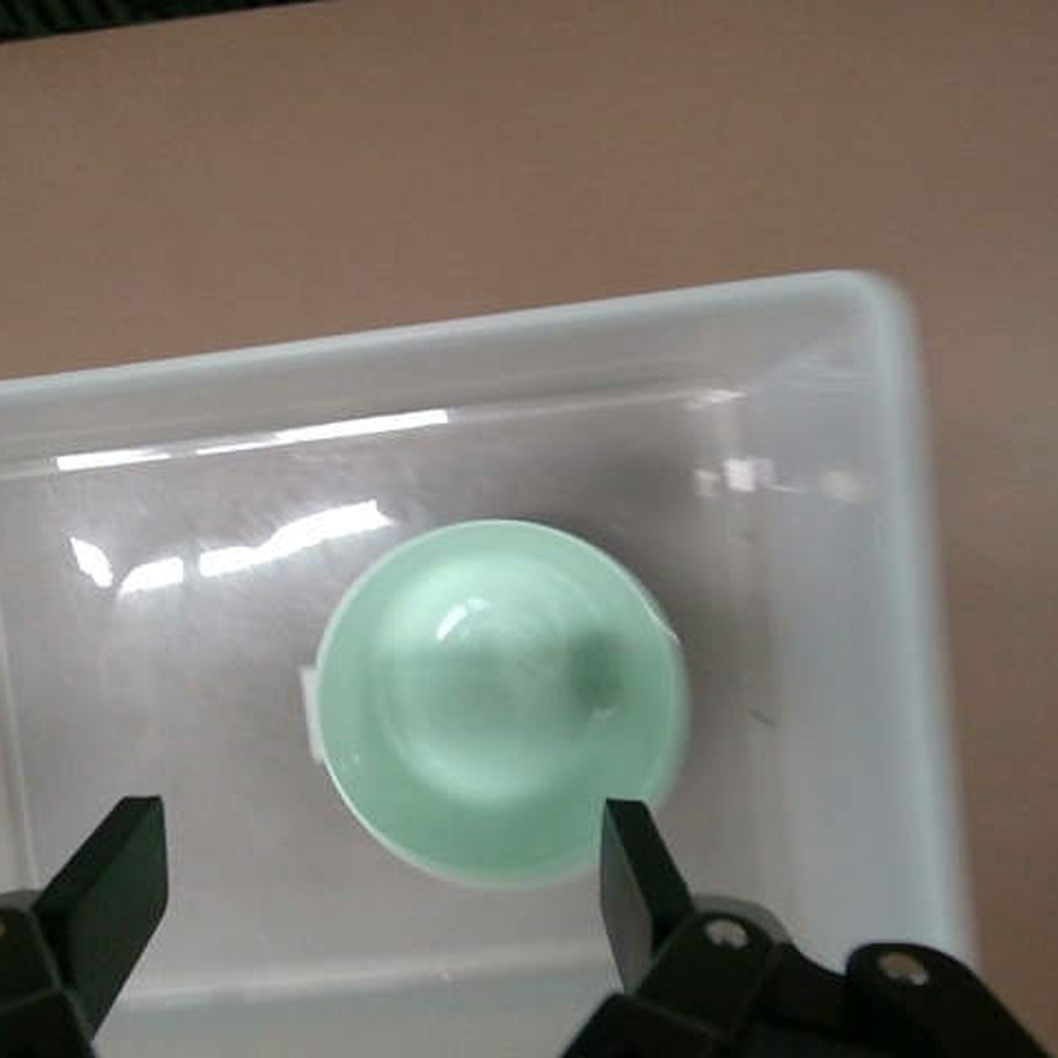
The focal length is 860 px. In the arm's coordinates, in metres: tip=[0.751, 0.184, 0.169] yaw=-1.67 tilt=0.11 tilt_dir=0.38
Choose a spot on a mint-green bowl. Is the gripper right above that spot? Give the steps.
Mint-green bowl: at (501, 671)
Spot straight below the gripper: (431, 703)
Offset right in the image ≈ 0.027 m
Offset up in the image ≈ 0.012 m
Image right, in the arm's axes = (cos(yaw), sin(yaw)) = (cos(-1.67), sin(-1.67)) = (-0.099, -0.995)
Image up, in the arm's axes = (-sin(yaw), cos(yaw)) = (0.995, -0.099)
Move = offset right · image right + offset up · image up = 0.027 · (-0.099, -0.995) + 0.012 · (0.995, -0.099) = (0.009, -0.028) m
New position = tip + move = (0.751, 0.184) + (0.009, -0.028) = (0.760, 0.156) m
Distance to move = √(0.009² + (-0.028)²) = 0.029 m
Lined up (within 0.02 m)? 0.029 ≥ 0.02, so no
